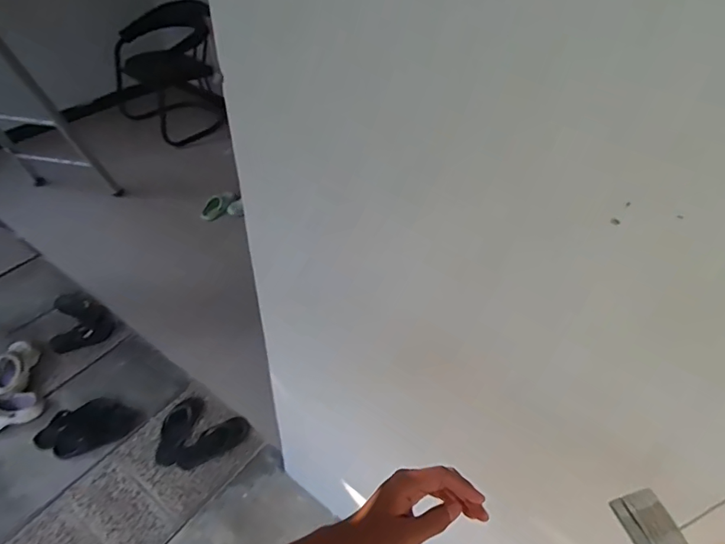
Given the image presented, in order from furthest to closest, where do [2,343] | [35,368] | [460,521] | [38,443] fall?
[2,343] → [35,368] → [38,443] → [460,521]

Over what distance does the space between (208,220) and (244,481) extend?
1557mm

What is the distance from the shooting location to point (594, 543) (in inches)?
55.11

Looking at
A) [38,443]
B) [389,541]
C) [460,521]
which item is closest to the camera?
[389,541]

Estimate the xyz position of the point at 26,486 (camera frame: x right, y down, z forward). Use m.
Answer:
(-1.175, 0.751, 1.662)

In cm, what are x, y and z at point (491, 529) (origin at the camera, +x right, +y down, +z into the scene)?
(40.7, 81.1, 149.5)

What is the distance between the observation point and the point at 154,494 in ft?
5.371

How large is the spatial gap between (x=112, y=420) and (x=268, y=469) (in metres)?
0.622

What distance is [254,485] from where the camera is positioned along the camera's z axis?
170.4 cm

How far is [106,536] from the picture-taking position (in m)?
1.538

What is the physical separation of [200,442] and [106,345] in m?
0.624

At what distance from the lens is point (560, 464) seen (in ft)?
4.712

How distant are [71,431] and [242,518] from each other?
0.698m

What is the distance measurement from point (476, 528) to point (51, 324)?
1.947m

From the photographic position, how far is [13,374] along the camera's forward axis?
1.785 metres

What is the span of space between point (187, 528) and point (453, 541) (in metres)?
0.875

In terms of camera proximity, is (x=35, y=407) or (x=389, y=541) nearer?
(x=389, y=541)

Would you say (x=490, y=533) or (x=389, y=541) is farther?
(x=490, y=533)

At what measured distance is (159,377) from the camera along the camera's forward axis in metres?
1.927

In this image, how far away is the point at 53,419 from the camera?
1.741 m

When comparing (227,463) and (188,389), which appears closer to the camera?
(227,463)

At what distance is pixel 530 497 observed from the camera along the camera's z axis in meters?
1.461

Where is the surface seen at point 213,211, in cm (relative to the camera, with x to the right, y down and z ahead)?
(-85.5, -34.5, 272.8)
